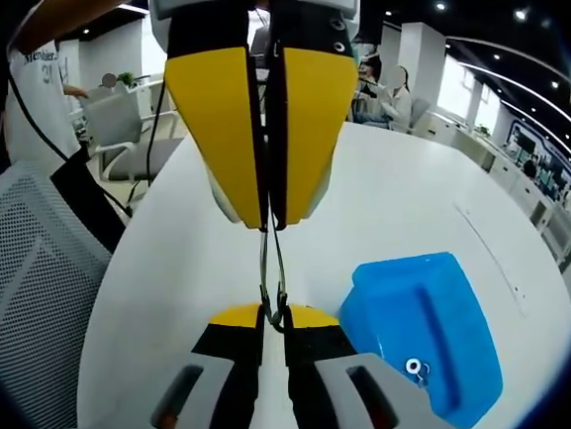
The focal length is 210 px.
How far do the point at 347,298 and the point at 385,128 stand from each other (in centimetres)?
214.8

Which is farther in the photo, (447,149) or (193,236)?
(447,149)

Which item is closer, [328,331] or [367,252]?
[328,331]

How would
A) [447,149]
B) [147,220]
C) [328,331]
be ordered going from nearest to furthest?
[328,331], [147,220], [447,149]

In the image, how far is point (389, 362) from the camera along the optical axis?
128 millimetres

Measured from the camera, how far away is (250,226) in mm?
53

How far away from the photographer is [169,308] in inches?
5.93

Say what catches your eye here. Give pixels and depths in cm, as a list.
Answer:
- container (433, 315): 15.7 cm

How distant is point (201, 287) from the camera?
0.173 m

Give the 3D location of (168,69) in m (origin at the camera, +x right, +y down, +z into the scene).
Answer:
(-0.027, -0.034, 0.035)

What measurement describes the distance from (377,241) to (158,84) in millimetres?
4177

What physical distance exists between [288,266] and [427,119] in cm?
395.5

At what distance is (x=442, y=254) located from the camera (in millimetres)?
158

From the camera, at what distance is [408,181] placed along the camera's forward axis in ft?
1.230

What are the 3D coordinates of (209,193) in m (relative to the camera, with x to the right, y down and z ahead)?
(-0.107, -0.029, 0.281)

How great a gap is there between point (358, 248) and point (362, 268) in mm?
92

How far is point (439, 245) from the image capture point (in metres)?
0.244

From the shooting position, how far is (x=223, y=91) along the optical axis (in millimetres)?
39
